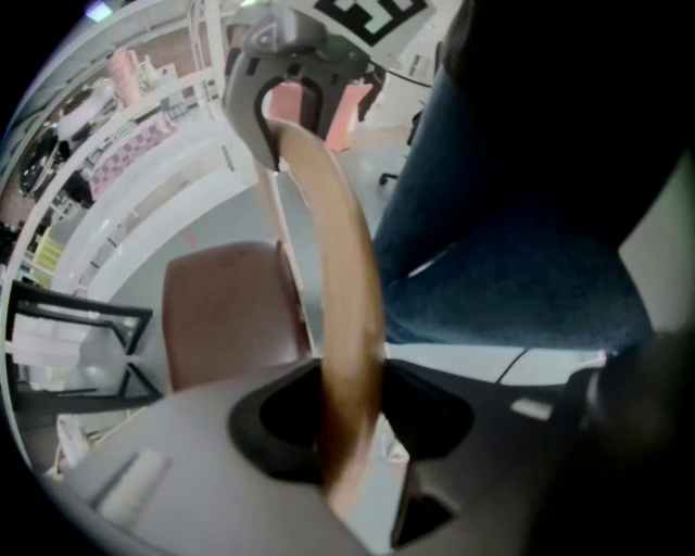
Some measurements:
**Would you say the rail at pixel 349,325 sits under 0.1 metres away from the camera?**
yes

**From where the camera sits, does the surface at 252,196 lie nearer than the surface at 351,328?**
no

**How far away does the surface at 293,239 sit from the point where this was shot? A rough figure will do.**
~0.82 metres

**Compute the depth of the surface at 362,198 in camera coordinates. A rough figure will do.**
~1.00 metres

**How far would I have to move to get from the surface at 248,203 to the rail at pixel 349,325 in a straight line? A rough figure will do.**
~1.08 metres

